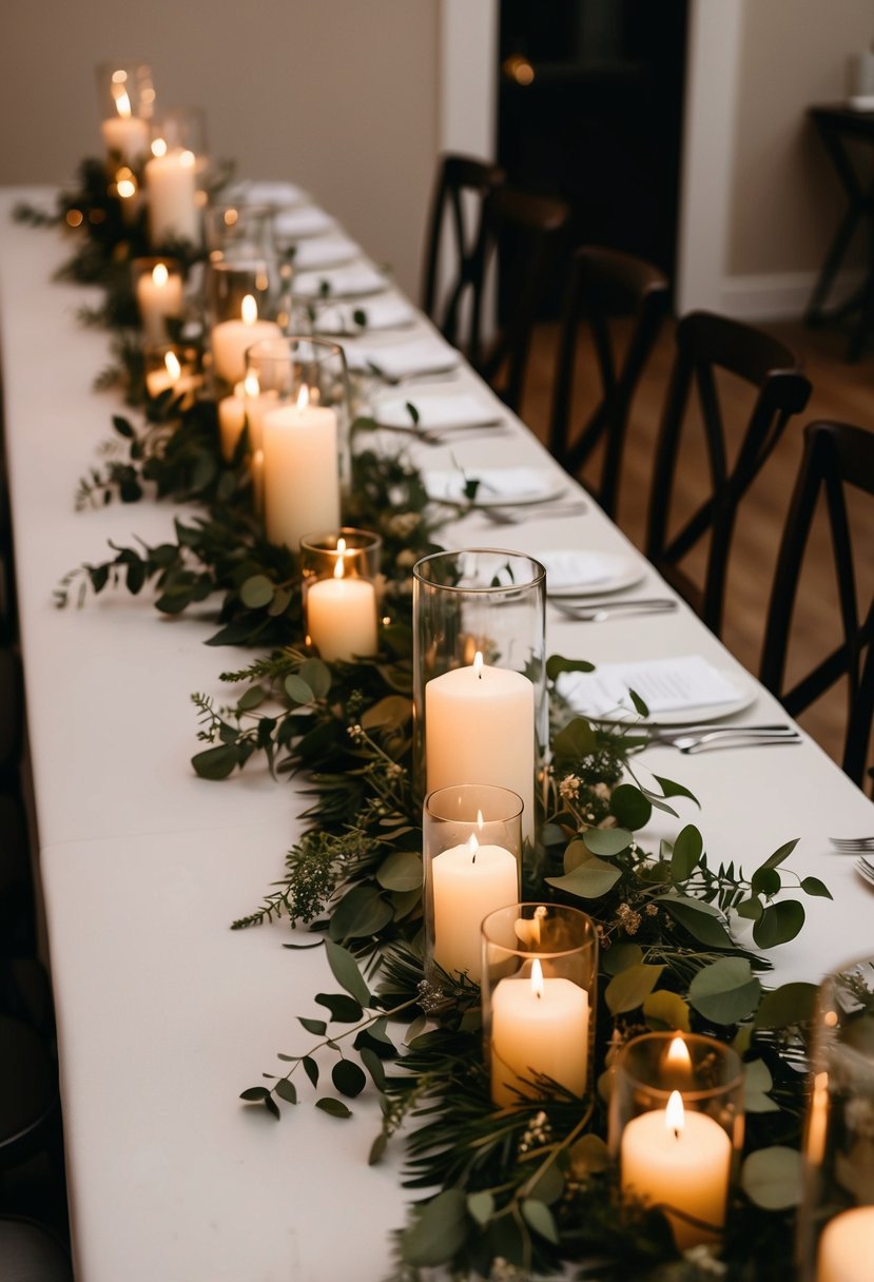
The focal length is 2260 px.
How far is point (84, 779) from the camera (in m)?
2.21
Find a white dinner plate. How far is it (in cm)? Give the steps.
Position in the image: (669, 672)
Edges: (562, 693), (754, 693)
Apparent size = 754 - 562 = 192 px
Physical size ≈ 20.2 cm
Distance = focal length · physical size / apparent size = 2260 · 20.2 / 192 = 237.8 cm
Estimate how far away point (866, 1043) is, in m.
1.52
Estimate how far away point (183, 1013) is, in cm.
188.8
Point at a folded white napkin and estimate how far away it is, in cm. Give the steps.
Position in the image: (648, 686)
Edges: (559, 690), (733, 683)
Apparent size = √((733 - 559)² + (690 - 683)²) = 174 px
Physical size ≈ 18.4 cm
Distance = focal length · physical size / apparent size = 2260 · 18.4 / 174 = 239.0 cm
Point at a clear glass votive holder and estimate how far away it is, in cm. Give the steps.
Position in the image: (480, 671)
Edges: (474, 547), (525, 842)
Apparent size = √((525 - 474)² + (842 - 547)²) = 299 px
Physical size ≈ 26.5 cm
Distance = focal length · physical size / apparent size = 2260 · 26.5 / 299 = 200.3 cm
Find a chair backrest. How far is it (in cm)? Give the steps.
Position in the image: (721, 470)
Edges: (685, 599), (742, 325)
Apparent size = √((742 - 685)² + (599 - 325)²) = 280 px
Physical size ≈ 38.8 cm
Distance = focal length · physical size / apparent size = 2260 · 38.8 / 280 = 313.2 cm
